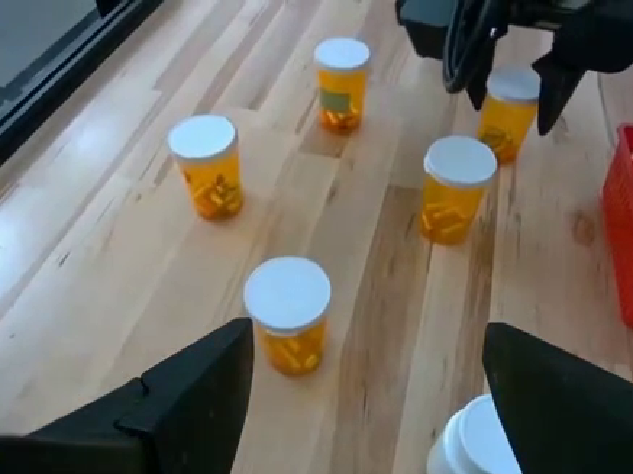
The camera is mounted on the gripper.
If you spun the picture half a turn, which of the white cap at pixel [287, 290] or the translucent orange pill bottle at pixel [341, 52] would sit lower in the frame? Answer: The translucent orange pill bottle.
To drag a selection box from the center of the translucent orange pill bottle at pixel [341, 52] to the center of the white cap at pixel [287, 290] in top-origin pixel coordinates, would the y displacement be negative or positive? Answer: Positive.
